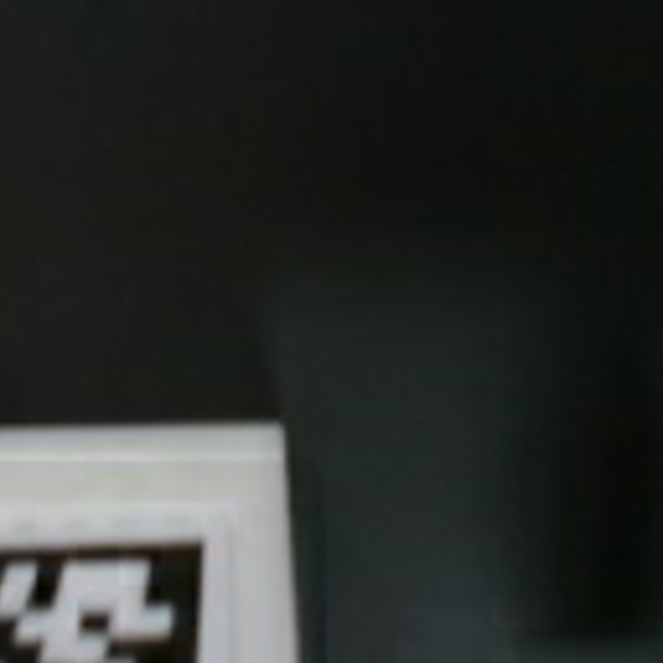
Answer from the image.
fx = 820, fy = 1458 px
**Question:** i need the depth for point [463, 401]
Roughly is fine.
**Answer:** In this image, the depth of point [463, 401] is roughly 0.09 metres.

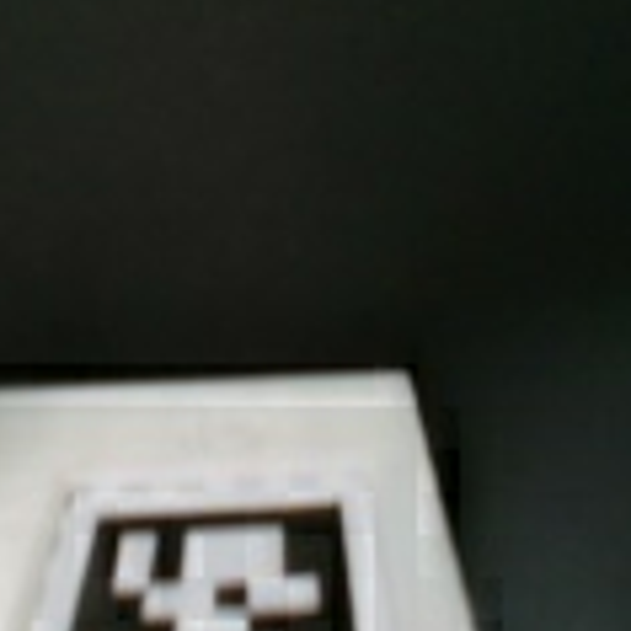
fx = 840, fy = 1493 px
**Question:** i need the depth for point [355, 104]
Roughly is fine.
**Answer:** In this image, the depth of point [355, 104] is roughly 0.09 metres.

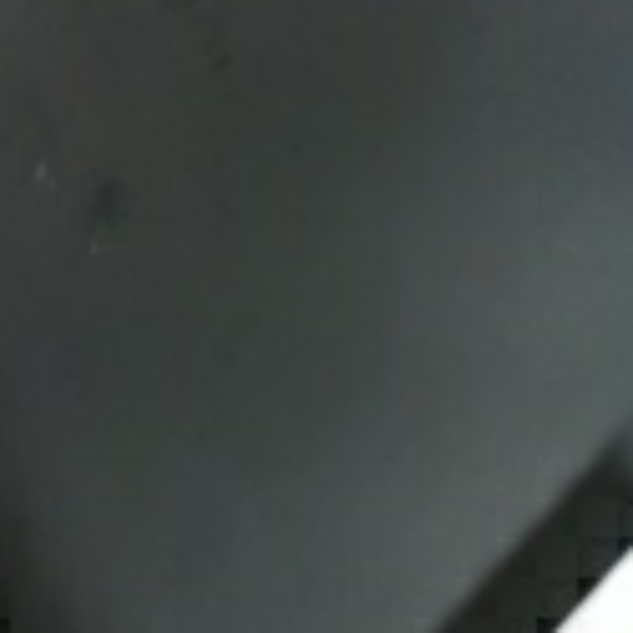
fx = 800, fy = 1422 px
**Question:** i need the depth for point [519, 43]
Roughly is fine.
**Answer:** In this image, the depth of point [519, 43] is roughly 0.19 metres.

